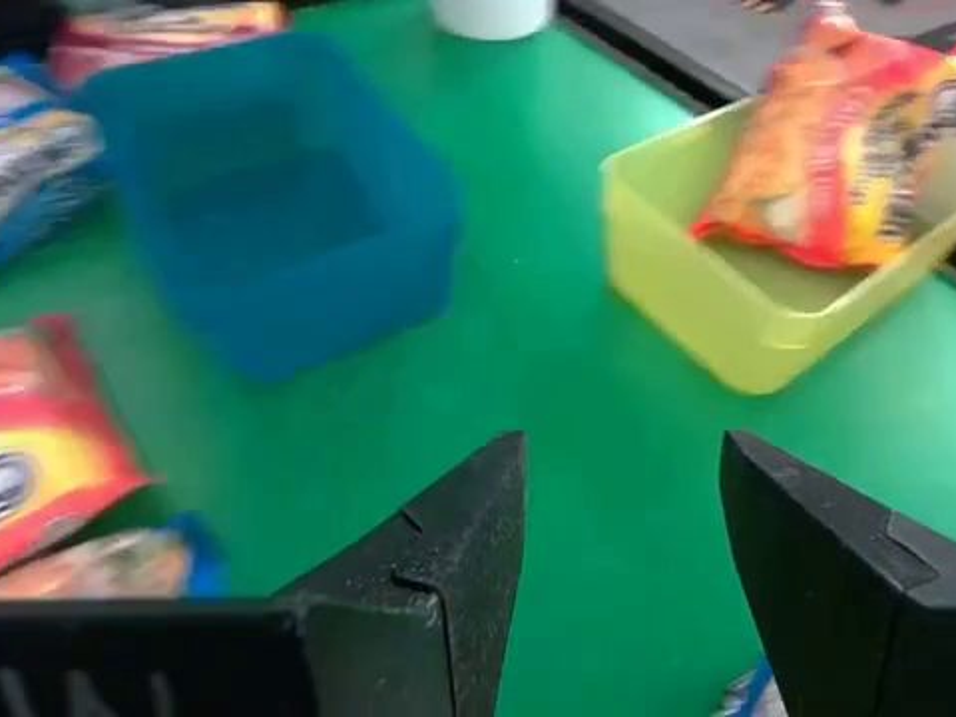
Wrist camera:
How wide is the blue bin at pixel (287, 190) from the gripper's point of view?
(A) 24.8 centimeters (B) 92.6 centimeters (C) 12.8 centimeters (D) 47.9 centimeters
(C) 12.8 centimeters
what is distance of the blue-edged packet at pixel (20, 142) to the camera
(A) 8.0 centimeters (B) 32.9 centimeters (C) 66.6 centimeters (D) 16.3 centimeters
(B) 32.9 centimeters
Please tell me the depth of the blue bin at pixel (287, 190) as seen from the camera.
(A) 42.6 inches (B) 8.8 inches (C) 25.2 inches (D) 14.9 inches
(D) 14.9 inches
